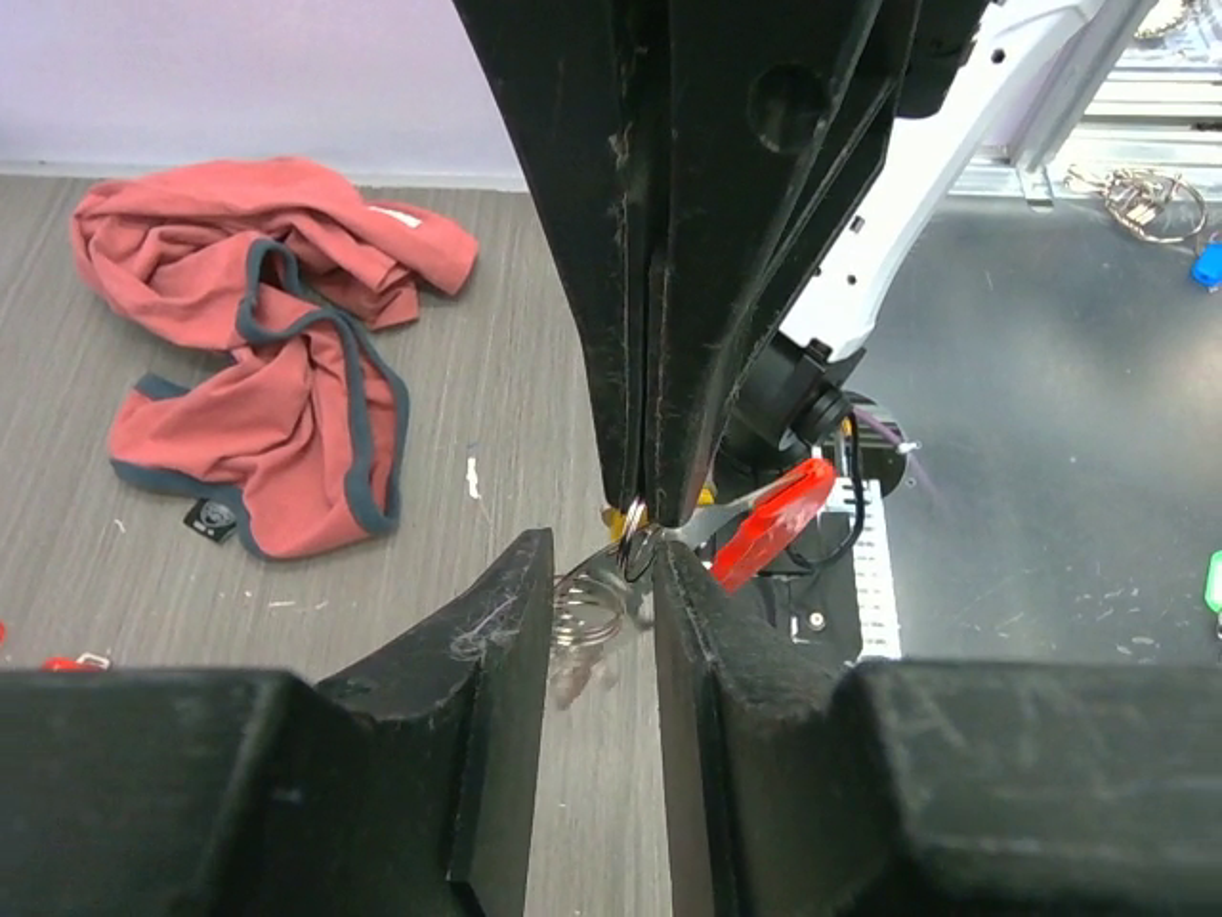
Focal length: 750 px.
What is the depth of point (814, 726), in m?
0.044
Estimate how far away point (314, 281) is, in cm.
56.8
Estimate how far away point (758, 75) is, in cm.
7.5
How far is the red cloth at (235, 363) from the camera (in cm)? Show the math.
Real span: about 26.9 cm
Edge pixels: (196, 496), (297, 159)
Apparent span = sqrt((297 - 196)^2 + (496 - 159)^2) = 352 px
Distance from the camera = focal length * real span / apparent span = 750 * 26.9 / 352 = 57.3 cm
